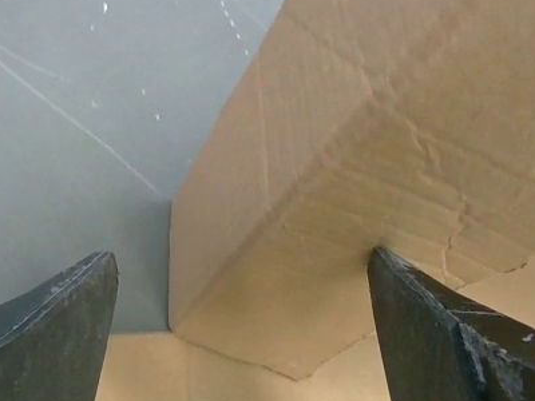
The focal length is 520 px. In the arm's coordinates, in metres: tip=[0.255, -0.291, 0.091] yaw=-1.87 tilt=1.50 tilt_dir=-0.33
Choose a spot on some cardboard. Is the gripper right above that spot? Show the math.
Cardboard: at (443, 100)
Spot straight below the gripper: (241, 261)
Offset right in the picture ~ 0.013 m
Offset up in the picture ~ 0.001 m
Picture right, in the arm's axes = (cos(yaw), sin(yaw)) = (cos(-1.87), sin(-1.87)) = (-0.295, -0.956)
Picture up, in the arm's axes = (-sin(yaw), cos(yaw)) = (0.956, -0.295)
Move = offset right * picture right + offset up * picture up = 0.013 * (-0.295, -0.956) + 0.001 * (0.956, -0.295) = (-0.003, -0.013) m
Target = tip + move = (0.255, -0.291) + (-0.003, -0.013) = (0.252, -0.304) m
Length of the move = sqrt((-0.003)**2 + (-0.013)**2) = 0.013 m
Lined up (within 0.02 m)? 0.013 < 0.02, so yes
